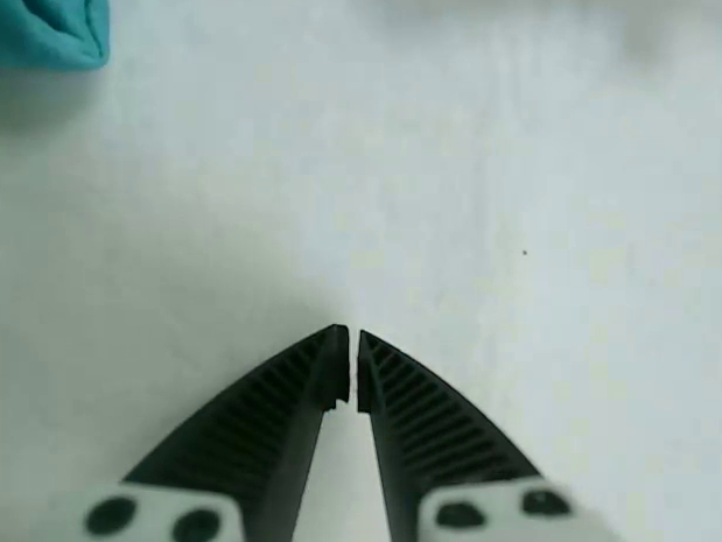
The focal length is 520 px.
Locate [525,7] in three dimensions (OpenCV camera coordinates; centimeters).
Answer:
(4.3, -6.8, 13.6)

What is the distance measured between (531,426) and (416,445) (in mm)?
60

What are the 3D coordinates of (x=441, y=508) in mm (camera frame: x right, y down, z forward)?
(11, 33, 74)

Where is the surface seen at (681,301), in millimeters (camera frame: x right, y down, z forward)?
(88, 8, 142)

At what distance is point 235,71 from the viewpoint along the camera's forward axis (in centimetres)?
12.9

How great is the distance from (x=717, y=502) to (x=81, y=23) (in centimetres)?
20.3

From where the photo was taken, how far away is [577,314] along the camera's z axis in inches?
5.47

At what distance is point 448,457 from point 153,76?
10.8cm

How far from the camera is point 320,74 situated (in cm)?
13.1

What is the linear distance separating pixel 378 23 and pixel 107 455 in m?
0.124

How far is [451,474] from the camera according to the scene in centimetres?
8.4

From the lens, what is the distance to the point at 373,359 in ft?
0.383

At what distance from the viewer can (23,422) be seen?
126 mm

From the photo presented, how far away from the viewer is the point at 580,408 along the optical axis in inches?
5.50

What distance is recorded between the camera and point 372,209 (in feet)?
0.436

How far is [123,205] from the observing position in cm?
12.7

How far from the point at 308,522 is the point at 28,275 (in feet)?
0.295

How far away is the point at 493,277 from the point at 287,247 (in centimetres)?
5.4
